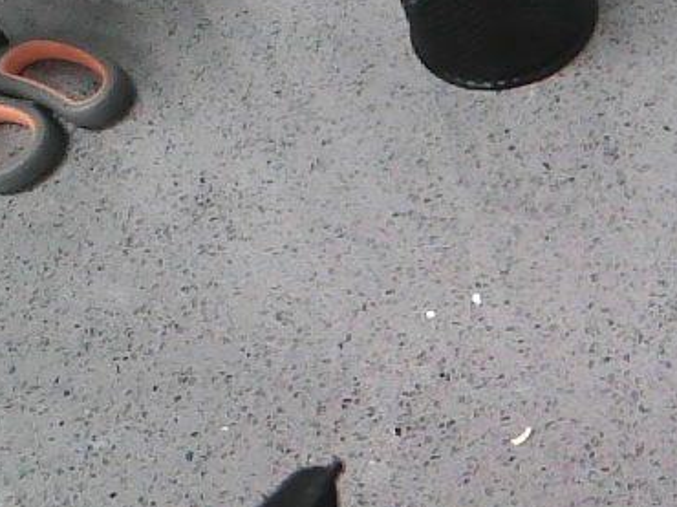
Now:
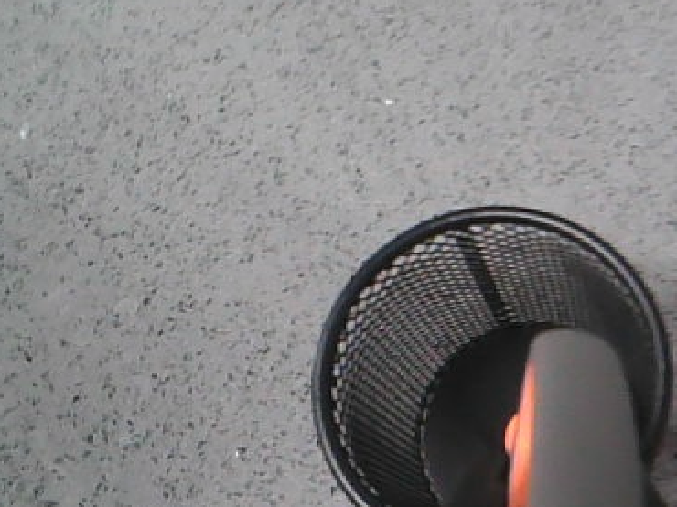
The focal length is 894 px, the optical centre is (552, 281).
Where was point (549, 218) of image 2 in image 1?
out of view
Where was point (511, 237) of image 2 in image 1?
out of view
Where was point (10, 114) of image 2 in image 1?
out of view
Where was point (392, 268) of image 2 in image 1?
out of view
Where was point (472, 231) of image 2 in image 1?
out of view
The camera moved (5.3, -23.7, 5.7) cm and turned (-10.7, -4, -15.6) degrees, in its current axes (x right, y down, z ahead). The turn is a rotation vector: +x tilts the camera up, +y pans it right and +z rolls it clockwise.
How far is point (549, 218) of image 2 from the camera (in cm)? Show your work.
Match in image 1: out of view, so can't triangulate
Depth by eye ≈ 23.2 cm
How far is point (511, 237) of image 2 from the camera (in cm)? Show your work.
Match in image 1: out of view, so can't triangulate
Depth by eye ≈ 24.1 cm
